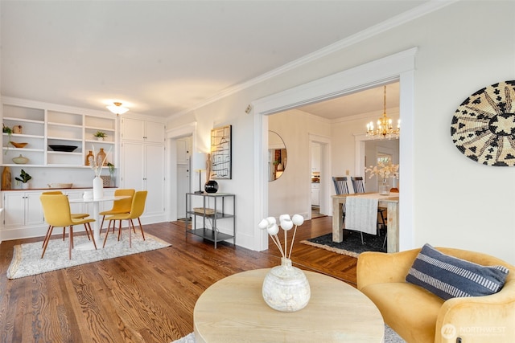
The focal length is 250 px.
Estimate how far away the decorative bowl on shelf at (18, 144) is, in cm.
469.5
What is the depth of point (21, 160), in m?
4.658
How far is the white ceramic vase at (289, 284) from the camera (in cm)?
120.8
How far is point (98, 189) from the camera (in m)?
4.008
